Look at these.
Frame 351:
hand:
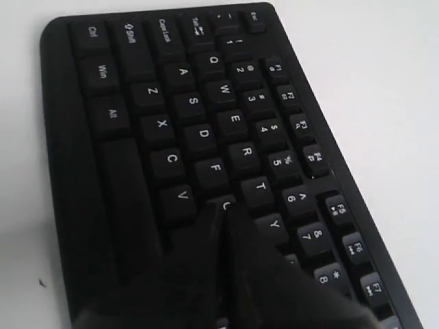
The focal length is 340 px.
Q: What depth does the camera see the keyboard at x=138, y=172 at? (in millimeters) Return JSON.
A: {"result_mm": 153}
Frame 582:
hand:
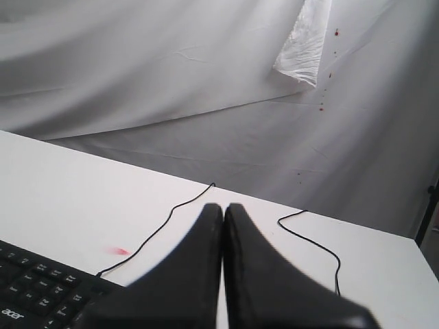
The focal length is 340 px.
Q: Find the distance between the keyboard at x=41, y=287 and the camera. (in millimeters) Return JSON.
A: {"result_mm": 354}
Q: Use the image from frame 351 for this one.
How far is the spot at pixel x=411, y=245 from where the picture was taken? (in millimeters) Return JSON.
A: {"result_mm": 199}
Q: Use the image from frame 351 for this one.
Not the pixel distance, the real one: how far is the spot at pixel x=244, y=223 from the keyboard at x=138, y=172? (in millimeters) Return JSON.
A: {"result_mm": 70}
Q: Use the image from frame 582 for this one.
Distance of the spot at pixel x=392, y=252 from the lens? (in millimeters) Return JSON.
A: {"result_mm": 589}
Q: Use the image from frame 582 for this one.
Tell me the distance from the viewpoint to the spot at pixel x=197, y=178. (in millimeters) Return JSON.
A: {"result_mm": 1241}
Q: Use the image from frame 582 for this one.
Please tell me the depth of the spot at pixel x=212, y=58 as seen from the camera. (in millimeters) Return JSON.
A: {"result_mm": 1106}
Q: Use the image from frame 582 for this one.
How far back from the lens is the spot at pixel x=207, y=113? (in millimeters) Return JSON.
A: {"result_mm": 1168}
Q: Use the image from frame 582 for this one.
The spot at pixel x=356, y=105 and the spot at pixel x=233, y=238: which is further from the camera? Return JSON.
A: {"result": "spot at pixel x=356, y=105"}
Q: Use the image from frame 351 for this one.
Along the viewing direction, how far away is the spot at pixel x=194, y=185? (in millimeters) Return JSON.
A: {"result_mm": 157}
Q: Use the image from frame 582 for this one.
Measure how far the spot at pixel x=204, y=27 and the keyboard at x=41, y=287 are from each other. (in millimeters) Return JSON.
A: {"result_mm": 909}
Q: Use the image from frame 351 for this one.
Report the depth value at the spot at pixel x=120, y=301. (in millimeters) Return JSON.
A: {"result_mm": 57}
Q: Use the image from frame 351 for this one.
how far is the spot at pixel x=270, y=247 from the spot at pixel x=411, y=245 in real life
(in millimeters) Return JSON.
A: {"result_mm": 153}
